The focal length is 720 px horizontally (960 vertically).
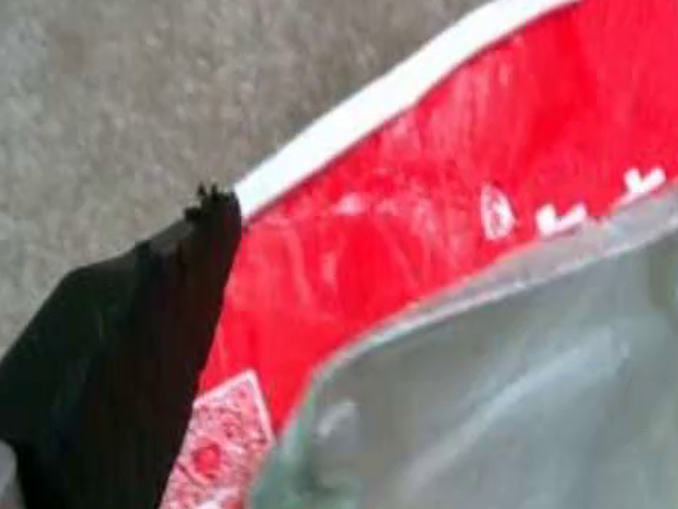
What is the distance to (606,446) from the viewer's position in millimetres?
132

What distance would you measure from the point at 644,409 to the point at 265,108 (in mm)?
108

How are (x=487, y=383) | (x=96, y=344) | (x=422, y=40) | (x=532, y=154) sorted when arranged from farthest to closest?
(x=422, y=40) → (x=532, y=154) → (x=487, y=383) → (x=96, y=344)

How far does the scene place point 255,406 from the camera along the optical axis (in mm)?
151

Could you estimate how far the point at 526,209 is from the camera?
14.9 cm

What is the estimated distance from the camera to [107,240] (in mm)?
191

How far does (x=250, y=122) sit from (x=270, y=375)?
0.06 meters

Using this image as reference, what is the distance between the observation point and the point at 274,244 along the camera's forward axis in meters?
0.16

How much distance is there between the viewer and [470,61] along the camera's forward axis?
0.525 feet

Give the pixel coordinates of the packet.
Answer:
(514,289)

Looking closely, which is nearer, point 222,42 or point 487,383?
point 487,383

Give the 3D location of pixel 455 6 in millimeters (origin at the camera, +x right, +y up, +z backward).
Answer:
(30, 48, -183)

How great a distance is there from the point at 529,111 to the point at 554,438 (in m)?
0.05

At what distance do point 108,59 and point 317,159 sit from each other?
0.07m

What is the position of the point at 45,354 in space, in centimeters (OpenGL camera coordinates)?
(-3.4, -0.9, -9.2)

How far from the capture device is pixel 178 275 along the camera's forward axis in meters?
0.11

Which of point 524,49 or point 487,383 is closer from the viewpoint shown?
point 487,383

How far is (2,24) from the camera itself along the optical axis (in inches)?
8.44
